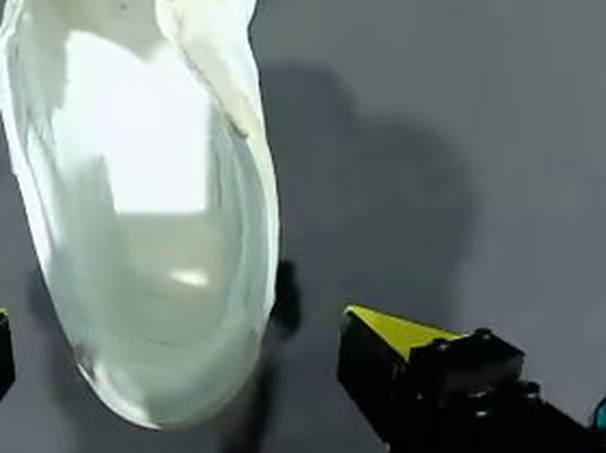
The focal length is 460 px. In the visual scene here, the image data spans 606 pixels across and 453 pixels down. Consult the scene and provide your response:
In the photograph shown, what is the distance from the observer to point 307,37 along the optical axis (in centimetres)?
22.8

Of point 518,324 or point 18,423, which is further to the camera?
point 518,324

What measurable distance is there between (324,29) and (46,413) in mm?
265

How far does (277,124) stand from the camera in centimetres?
22.9

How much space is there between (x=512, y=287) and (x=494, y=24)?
159mm

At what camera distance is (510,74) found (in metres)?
0.256

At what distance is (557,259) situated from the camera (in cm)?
27.4

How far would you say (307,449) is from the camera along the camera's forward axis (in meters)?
0.249

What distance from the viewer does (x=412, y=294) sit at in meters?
0.252

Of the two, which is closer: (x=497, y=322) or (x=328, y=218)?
(x=328, y=218)

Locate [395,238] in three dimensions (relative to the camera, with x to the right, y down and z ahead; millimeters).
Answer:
(51, 7, 247)

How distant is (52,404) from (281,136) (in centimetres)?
19.5

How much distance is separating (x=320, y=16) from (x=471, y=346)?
0.199m

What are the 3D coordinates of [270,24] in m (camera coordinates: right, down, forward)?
(-0.013, -0.105, 0.224)

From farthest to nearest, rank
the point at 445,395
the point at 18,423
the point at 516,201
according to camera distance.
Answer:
1. the point at 516,201
2. the point at 18,423
3. the point at 445,395

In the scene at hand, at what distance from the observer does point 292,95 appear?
22.9 centimetres

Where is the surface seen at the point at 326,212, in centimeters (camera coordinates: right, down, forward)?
(1.2, -0.7, 23.8)

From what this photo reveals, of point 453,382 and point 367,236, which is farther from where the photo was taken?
point 367,236

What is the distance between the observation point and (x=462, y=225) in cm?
25.5

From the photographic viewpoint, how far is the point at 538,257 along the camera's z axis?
0.884 feet

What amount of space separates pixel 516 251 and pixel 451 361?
21.6 centimetres

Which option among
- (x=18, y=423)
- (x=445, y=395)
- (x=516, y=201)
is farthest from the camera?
(x=516, y=201)
